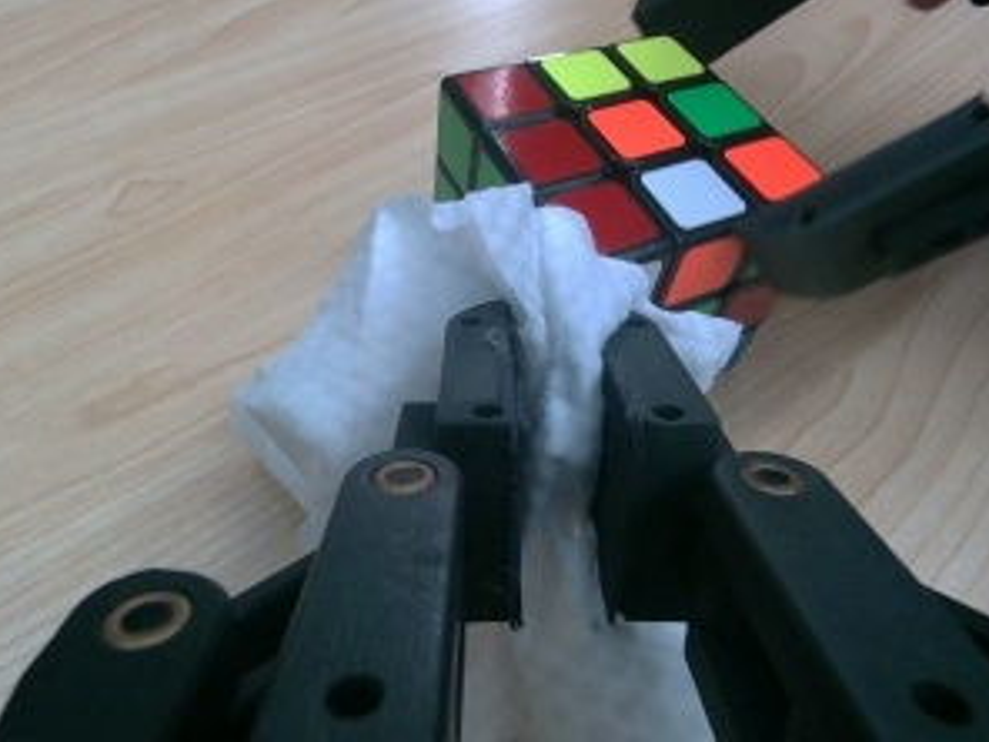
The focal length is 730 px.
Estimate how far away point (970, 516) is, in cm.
15.7
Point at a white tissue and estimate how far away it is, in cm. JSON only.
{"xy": [573, 680], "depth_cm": 8.7}
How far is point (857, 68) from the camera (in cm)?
26.3
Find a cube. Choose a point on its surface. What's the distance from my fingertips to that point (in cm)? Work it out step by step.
Where the fingertips would meet: at (539, 390), depth ≈ 11.4 cm
Cube: at (613, 125), depth ≈ 13.5 cm
Forward = object depth − fingertip depth = 13.5 − 11.4 = 2.1 cm
Right of the fingertips ≈ 1.5 cm
Down from the fingertips ≈ -4.8 cm
Distance = √(forward² + right² + down²) = √(2.1² + 1.5² + (-4.8)²) = 5.4 cm
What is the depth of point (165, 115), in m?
0.214
